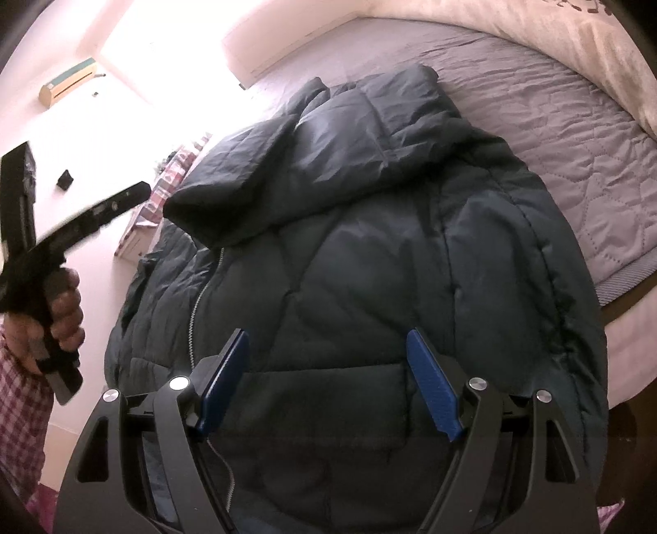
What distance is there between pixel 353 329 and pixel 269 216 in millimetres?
121

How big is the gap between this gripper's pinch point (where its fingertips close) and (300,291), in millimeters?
37

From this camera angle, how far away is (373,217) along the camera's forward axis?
0.155 meters

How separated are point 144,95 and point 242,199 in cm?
310.7

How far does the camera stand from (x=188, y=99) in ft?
6.831

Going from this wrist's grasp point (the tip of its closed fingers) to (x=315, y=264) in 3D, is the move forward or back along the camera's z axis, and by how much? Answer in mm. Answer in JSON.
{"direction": "forward", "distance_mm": 31}

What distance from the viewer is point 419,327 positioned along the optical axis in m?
0.117

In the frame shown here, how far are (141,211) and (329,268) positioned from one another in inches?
65.51

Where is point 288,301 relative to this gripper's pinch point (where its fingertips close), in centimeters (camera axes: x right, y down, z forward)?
(-2.5, -1.3, 2.8)

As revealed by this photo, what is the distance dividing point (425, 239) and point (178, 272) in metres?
0.299

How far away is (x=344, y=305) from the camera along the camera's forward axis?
13.8 cm

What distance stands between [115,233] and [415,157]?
82.94 inches

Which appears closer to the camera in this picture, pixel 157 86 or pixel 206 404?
pixel 206 404

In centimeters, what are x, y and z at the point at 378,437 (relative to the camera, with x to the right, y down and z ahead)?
(2.6, 8.6, 10.1)

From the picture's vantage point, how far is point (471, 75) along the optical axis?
0.198 m

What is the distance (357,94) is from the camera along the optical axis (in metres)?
0.214

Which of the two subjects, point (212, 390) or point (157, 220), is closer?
point (212, 390)

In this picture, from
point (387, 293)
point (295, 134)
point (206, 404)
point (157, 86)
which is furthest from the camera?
point (157, 86)

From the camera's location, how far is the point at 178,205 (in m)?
0.202

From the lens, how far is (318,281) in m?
0.153

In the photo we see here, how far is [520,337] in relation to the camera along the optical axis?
8.7cm

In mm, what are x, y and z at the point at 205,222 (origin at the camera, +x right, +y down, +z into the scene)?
(-116, -40, 220)

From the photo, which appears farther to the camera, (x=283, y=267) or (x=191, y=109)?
(x=191, y=109)

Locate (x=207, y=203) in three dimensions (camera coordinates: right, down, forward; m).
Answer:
(-0.102, -0.053, 0.195)

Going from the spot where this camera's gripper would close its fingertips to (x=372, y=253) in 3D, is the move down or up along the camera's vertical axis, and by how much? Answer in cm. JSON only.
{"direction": "up", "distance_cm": 4.3}

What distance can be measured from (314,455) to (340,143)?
21.8 centimetres

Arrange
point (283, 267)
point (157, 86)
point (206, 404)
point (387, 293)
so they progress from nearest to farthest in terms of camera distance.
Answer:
1. point (206, 404)
2. point (387, 293)
3. point (283, 267)
4. point (157, 86)
